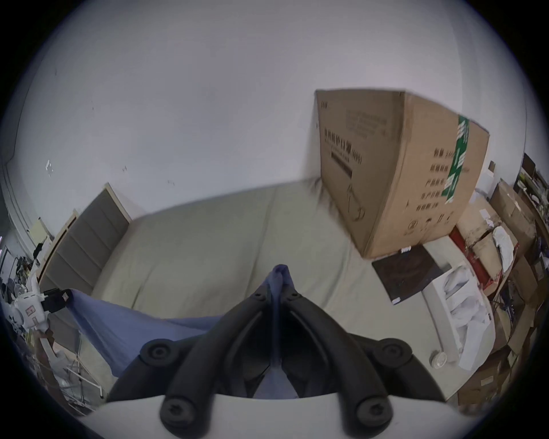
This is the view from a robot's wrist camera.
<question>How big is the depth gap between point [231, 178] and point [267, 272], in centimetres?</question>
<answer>approx. 39.1 centimetres</answer>
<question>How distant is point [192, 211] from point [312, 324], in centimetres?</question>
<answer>approx. 95.7 centimetres</answer>
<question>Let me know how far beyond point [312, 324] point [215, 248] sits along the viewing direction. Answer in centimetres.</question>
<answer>approx. 56.7 centimetres</answer>
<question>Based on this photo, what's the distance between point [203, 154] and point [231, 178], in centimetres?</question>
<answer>approx. 21.8 centimetres</answer>
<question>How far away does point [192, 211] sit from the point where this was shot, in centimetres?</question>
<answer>approx. 87.4 centimetres</answer>
